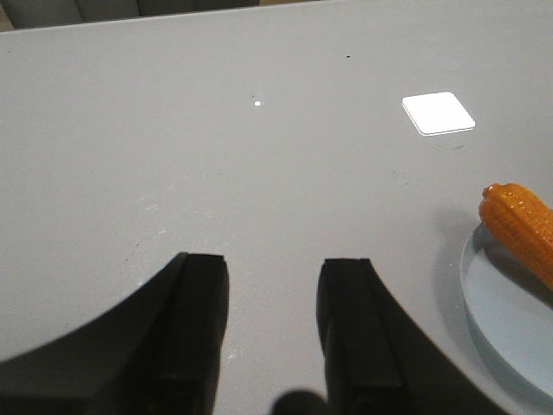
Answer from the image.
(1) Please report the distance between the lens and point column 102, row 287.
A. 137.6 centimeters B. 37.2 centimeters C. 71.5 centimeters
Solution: B.
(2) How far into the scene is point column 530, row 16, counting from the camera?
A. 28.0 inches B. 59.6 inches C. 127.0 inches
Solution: A.
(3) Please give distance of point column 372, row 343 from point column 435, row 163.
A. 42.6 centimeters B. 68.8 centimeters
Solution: A.
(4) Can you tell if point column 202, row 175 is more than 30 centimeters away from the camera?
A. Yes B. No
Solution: A.
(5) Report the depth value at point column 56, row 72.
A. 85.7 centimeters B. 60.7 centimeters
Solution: B.
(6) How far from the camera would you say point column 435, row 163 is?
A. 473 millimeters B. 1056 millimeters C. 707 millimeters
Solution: A.
